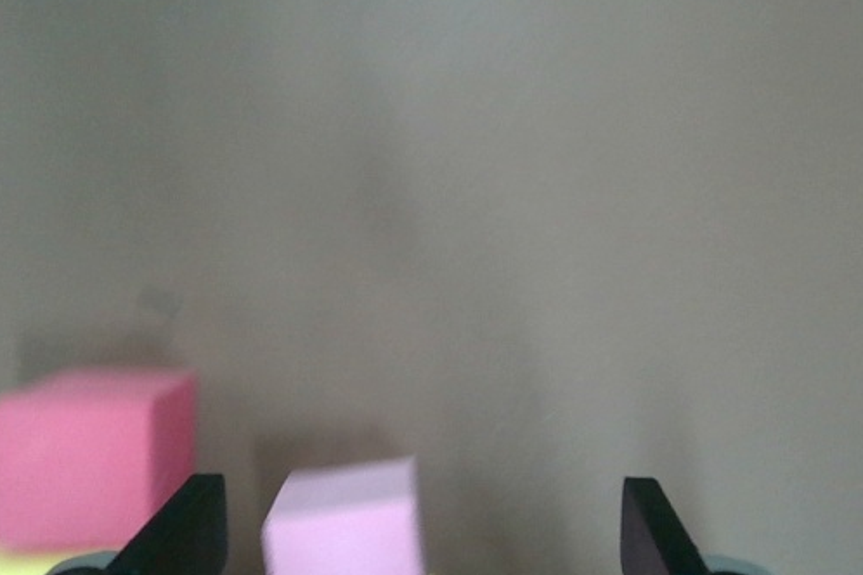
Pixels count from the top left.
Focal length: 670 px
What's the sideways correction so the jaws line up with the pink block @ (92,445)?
135 millimeters to the left
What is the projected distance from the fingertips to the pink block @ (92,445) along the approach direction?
92 millimeters
